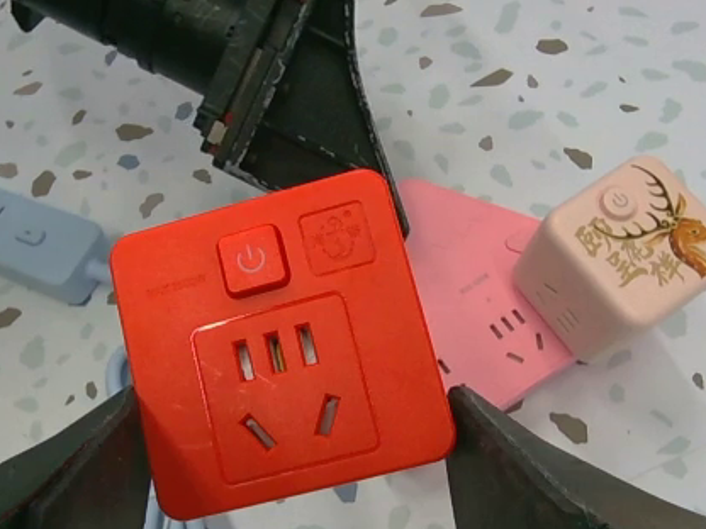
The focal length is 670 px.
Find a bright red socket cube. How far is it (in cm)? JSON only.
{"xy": [279, 338], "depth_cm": 12.9}
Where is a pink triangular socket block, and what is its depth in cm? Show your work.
Position in the image: (498, 295)
Edges: (462, 193), (516, 402)
Apparent size = √((516 − 462)² + (402 − 193)²) = 216 px
Actual size ≈ 10.2 cm
Depth = focal length × actual size / apparent size = 670 × 10.2 / 216 = 31.6 cm
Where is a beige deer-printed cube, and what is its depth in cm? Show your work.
Position in the image: (625, 253)
Edges: (541, 316), (698, 198)
Apparent size = √((698 − 541)² + (316 − 198)²) = 196 px
Actual size ≈ 7.5 cm
Depth = focal length × actual size / apparent size = 670 × 7.5 / 196 = 25.6 cm
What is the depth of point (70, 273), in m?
0.359
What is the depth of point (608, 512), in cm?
7.8
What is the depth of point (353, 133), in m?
0.266
